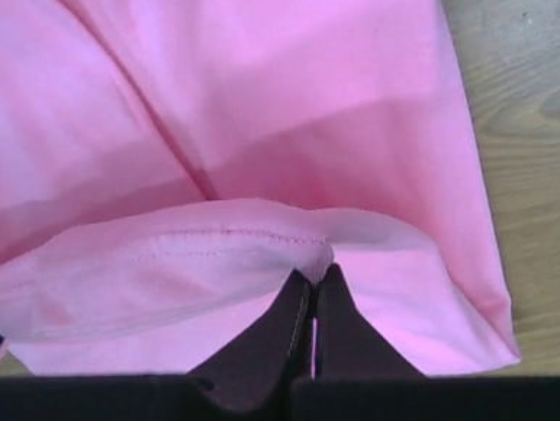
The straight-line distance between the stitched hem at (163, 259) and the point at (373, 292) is 0.07 m.
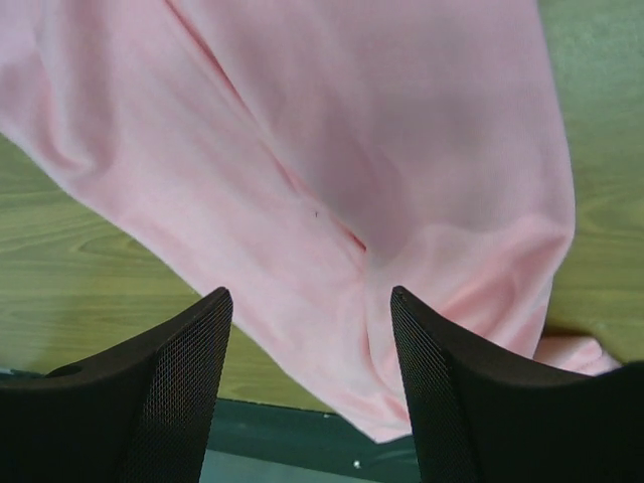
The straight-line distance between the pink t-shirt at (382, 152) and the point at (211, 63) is 0.07 m.
